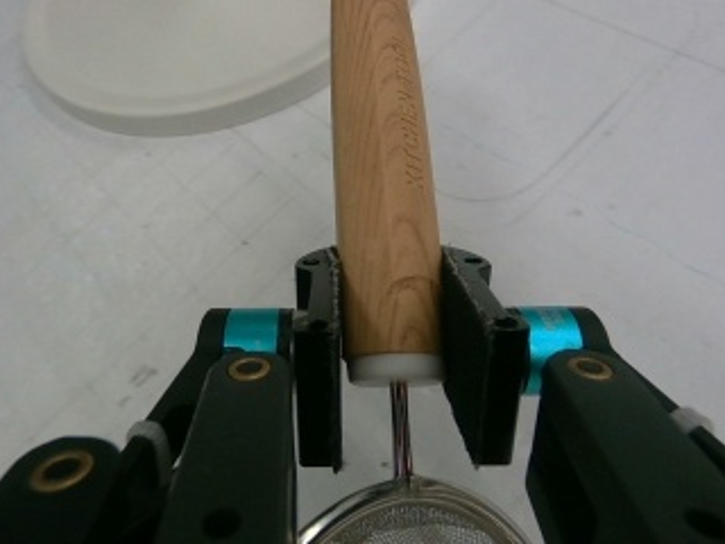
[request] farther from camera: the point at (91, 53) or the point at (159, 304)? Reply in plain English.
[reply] the point at (91, 53)
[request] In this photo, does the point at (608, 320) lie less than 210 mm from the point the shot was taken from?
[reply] Yep.
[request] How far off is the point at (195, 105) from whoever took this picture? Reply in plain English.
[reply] The point at (195, 105) sits about 193 mm away.
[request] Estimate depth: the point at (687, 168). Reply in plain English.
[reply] Its depth is about 160 mm.
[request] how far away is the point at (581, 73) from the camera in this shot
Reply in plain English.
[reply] Its depth is about 183 mm.
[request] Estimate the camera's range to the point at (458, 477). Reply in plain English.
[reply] About 131 mm from the camera.
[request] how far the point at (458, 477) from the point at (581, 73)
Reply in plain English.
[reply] Just about 147 mm.
